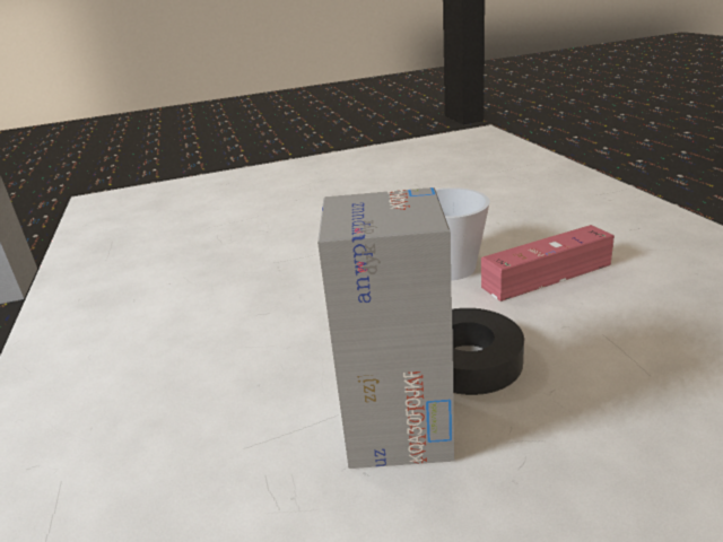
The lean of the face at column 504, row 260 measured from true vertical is 90°.
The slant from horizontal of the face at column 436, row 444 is 90°.
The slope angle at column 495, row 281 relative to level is 90°.
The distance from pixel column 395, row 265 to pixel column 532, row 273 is 22.0 centimetres.
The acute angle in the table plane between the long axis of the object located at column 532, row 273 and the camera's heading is 69°.
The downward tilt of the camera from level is 28°.
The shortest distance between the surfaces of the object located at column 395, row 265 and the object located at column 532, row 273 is 11.5 centimetres.
